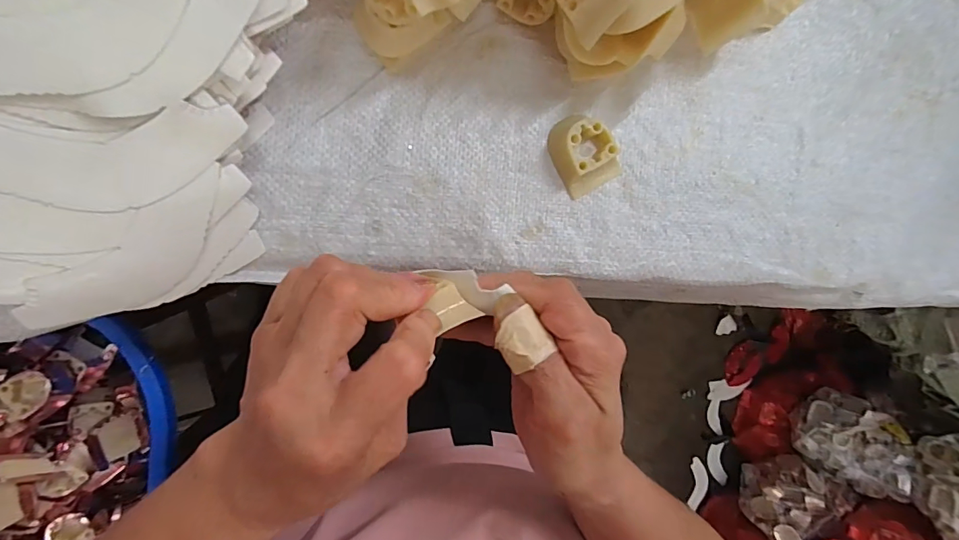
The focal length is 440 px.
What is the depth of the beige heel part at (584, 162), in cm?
27.1
